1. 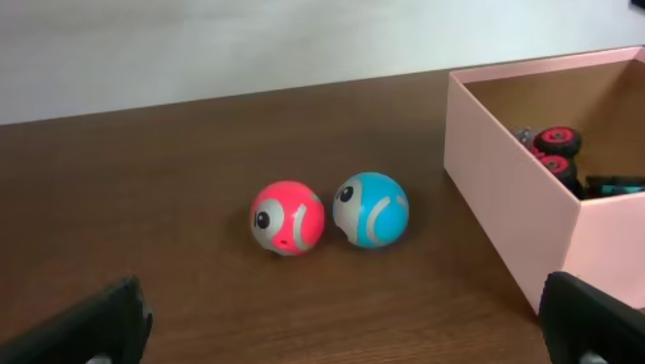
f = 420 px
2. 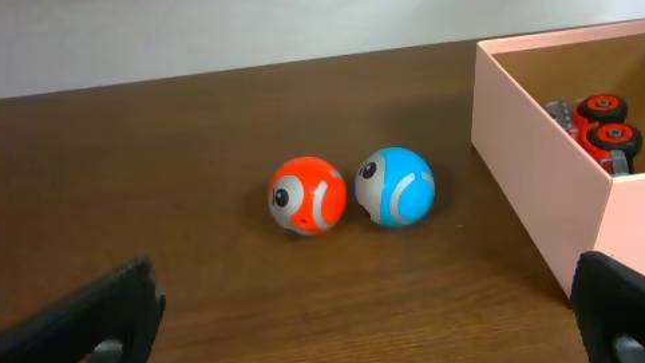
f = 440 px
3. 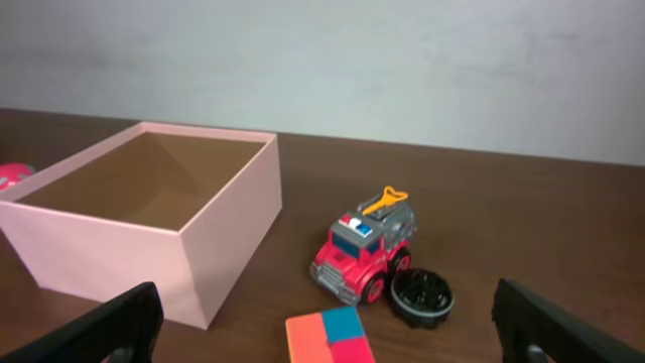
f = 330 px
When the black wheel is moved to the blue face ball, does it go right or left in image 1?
left
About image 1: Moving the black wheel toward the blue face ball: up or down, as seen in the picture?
down
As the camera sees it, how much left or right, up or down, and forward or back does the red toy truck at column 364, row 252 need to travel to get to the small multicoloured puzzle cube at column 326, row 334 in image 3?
3.3 centimeters to the left / 4.1 centimeters down / 5.6 centimeters back
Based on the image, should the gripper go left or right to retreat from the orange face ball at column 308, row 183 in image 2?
right
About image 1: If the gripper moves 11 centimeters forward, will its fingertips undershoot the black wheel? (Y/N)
Y
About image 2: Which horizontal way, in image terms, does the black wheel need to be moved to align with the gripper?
left
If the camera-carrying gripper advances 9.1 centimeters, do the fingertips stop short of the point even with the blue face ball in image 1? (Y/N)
Y
